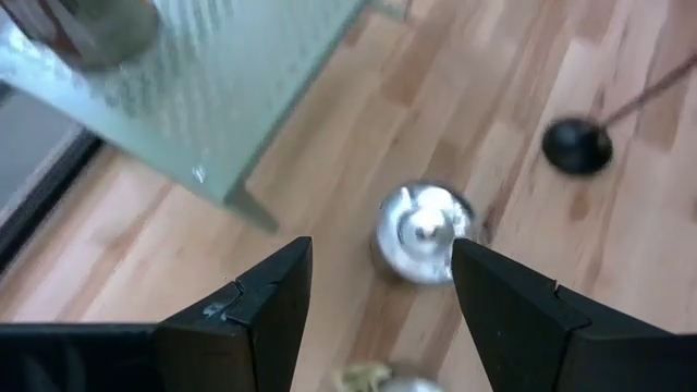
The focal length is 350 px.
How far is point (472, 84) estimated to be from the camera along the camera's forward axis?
1.303 feet

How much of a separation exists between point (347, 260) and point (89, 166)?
0.294 m

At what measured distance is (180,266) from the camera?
340 millimetres

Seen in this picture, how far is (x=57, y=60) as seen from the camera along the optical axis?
24.8cm

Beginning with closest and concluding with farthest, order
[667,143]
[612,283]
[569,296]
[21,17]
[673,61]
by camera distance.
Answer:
[569,296], [21,17], [612,283], [667,143], [673,61]

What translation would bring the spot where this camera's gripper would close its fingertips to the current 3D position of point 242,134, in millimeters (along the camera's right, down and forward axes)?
(-81, -61, 120)

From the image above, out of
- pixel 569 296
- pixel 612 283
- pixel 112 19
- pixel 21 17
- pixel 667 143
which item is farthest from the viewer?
pixel 667 143

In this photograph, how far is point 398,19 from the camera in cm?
42.7

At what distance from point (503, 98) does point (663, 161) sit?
0.174 metres

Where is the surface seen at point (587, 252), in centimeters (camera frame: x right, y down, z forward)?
(22.7, 5.0, 33.6)

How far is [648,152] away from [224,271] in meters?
0.451

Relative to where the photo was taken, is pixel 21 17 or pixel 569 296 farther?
pixel 21 17

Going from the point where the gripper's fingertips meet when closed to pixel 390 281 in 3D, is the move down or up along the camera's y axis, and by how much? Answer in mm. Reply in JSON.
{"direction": "down", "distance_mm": 58}

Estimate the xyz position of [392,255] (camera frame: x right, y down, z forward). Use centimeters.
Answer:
(3.0, 4.0, 25.4)

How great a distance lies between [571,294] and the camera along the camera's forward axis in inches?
2.77

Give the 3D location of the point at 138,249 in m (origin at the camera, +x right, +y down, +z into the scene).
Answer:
(-0.209, 0.050, 0.345)

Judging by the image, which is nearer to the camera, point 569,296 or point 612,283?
point 569,296

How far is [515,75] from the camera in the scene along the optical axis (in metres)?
0.399

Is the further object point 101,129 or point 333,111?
point 333,111

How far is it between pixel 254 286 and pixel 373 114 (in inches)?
13.24

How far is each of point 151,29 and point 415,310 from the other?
12.20 inches

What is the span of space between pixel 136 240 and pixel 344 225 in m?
0.207

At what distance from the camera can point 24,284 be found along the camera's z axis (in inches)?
13.22

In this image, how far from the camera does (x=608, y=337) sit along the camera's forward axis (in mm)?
52

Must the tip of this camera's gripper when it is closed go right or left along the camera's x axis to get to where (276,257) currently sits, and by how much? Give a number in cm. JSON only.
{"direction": "left", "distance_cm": 2.9}

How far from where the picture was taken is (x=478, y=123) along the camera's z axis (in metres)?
0.381

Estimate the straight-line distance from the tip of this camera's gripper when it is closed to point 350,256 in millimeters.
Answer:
233
